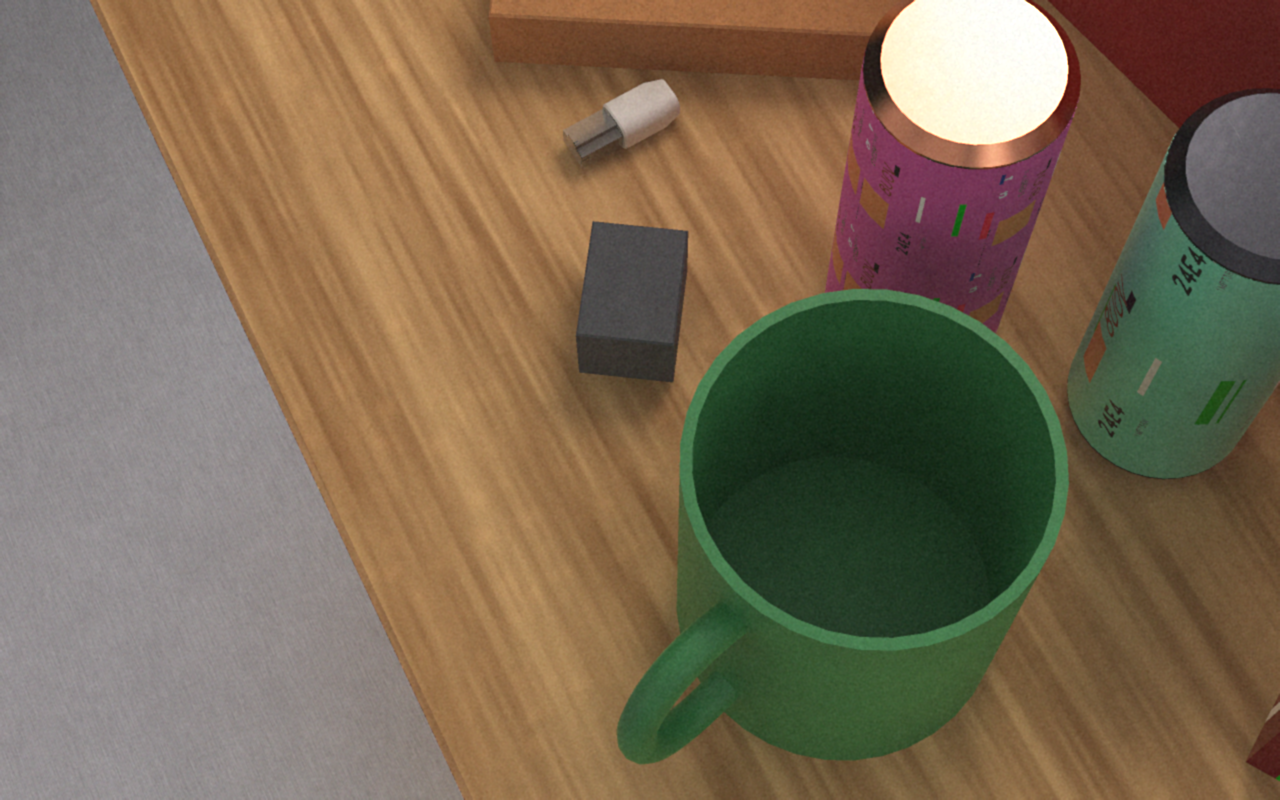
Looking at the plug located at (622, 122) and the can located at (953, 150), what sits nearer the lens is the can.
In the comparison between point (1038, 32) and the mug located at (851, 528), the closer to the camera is point (1038, 32).
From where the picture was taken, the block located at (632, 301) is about 22.9 inches away.
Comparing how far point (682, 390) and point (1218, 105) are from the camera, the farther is point (682, 390).
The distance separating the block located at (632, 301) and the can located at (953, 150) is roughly 5.2 inches.
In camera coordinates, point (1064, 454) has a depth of 18.7 inches.
